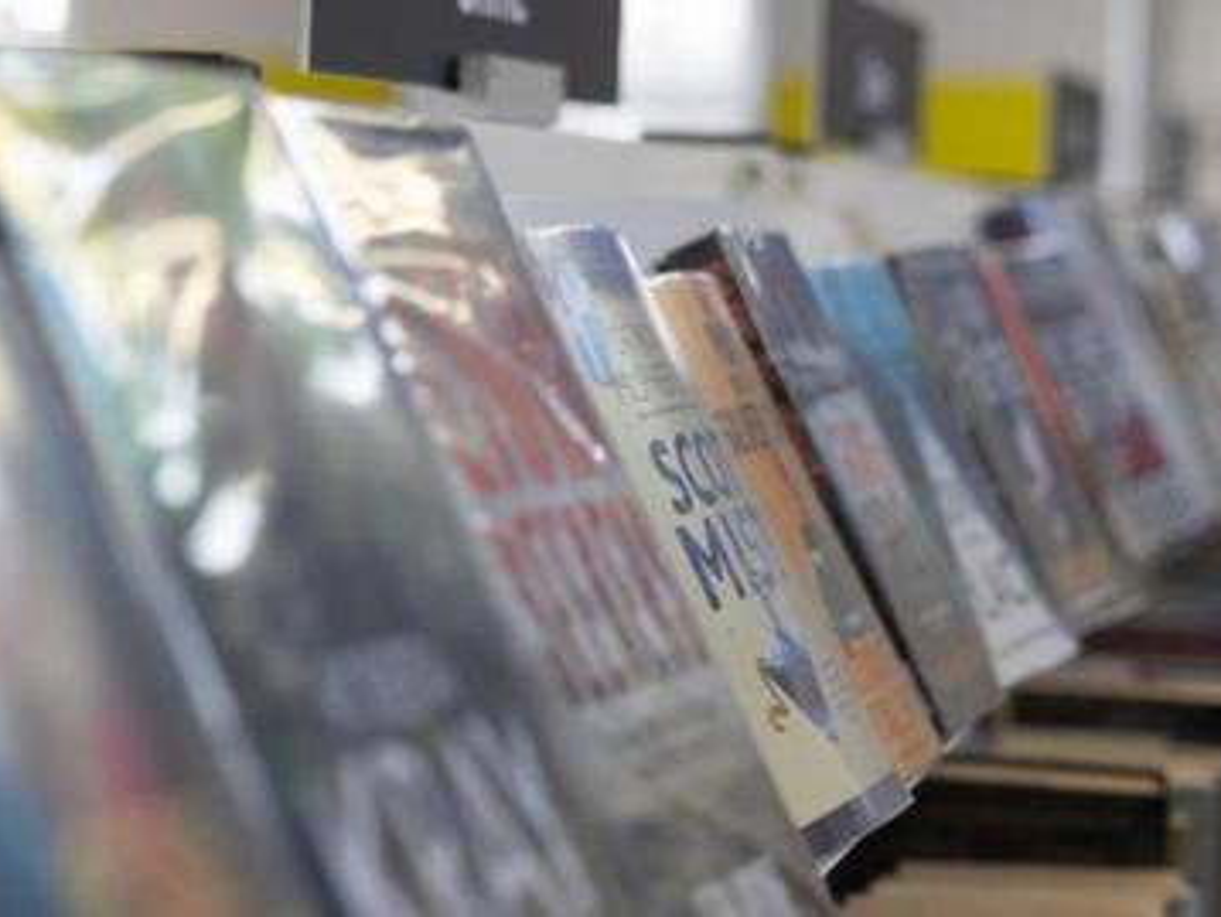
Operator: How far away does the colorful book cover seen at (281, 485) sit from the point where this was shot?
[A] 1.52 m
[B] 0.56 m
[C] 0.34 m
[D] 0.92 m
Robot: [D] 0.92 m
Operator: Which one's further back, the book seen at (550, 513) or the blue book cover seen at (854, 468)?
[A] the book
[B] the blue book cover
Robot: [B] the blue book cover
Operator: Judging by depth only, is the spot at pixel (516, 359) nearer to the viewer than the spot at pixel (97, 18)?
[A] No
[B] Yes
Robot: [B] Yes
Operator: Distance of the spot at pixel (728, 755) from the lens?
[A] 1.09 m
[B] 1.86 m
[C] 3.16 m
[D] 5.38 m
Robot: [A] 1.09 m
